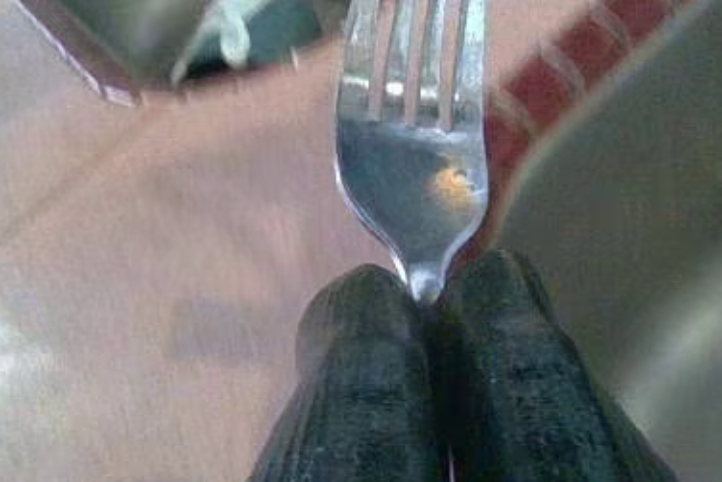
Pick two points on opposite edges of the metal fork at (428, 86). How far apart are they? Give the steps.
Physical span ≈ 2.3 cm
Opposite edges: (338, 86), (481, 86)
Apparent span = 481 - 338 = 143 px
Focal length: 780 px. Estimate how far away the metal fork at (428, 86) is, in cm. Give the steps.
Depth = focal length · physical span / apparent span = 780 · 2.3 / 143 = 12.5 cm
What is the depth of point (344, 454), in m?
0.062
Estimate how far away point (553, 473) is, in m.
0.061
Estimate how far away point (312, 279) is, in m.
0.193
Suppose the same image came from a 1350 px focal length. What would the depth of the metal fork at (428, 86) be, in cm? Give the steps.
Depth = focal length · physical span / apparent span = 1350 · 2.3 / 143 = 21.7 cm
